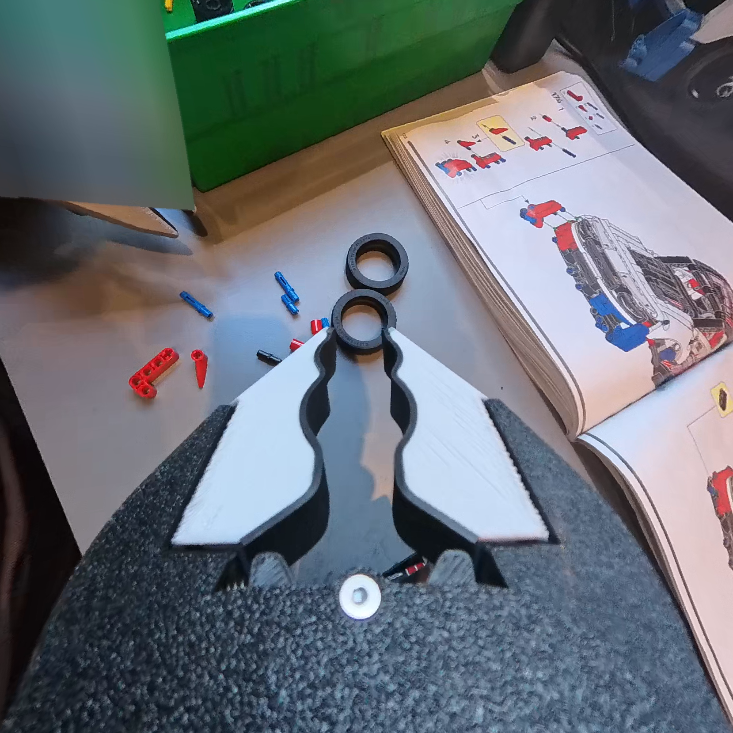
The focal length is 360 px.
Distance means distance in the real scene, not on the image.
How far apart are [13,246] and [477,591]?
0.319 m

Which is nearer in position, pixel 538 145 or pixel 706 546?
pixel 706 546

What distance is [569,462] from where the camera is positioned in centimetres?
23.8

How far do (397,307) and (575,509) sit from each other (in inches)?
7.67

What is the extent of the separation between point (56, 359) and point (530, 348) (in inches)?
11.68

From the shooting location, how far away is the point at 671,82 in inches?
10.89

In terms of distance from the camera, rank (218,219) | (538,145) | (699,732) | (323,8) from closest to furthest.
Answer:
(699,732)
(323,8)
(218,219)
(538,145)

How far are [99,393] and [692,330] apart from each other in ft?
1.246

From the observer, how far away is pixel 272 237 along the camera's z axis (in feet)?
0.825

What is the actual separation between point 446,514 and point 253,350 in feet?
0.622

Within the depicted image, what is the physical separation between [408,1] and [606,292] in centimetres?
21.4

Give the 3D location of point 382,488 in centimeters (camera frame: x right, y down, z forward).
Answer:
(1.0, 7.5, 22.0)

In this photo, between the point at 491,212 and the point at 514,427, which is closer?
the point at 514,427

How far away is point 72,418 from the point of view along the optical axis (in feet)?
0.681

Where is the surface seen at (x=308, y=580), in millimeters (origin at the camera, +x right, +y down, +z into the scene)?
(-33, 123, 202)

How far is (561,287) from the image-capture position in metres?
0.239

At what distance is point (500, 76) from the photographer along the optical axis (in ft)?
1.030

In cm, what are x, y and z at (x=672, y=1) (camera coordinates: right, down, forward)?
(21.8, -26.0, 25.7)

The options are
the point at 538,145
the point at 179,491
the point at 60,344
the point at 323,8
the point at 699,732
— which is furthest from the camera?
the point at 538,145

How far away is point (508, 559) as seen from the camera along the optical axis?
0.061m

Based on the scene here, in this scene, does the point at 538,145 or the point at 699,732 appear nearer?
the point at 699,732

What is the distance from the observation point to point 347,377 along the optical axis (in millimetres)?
234

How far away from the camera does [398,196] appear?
0.272 meters
